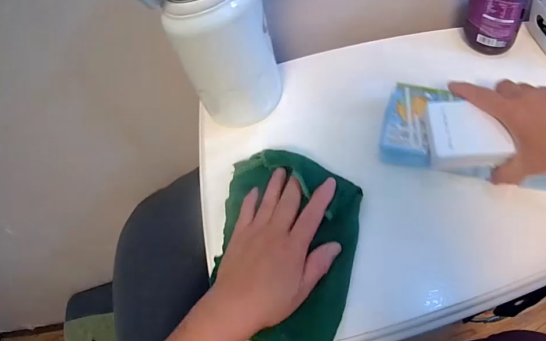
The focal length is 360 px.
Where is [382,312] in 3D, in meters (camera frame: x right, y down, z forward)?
(0.093, 0.128, 0.291)

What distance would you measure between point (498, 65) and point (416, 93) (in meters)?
0.151

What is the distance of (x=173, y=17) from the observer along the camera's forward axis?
0.998 feet

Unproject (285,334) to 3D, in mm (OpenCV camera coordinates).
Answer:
(3, 143, 293)

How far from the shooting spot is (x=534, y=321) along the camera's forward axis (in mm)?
1059

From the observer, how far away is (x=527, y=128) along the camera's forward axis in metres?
0.242

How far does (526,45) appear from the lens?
394 mm

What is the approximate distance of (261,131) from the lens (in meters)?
0.423

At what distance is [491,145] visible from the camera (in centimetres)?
27.2

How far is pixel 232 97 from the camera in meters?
0.400

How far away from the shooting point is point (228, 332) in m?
0.275

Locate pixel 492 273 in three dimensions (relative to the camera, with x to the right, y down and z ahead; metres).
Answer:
(0.201, 0.097, 0.276)

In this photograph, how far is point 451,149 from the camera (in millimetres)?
281
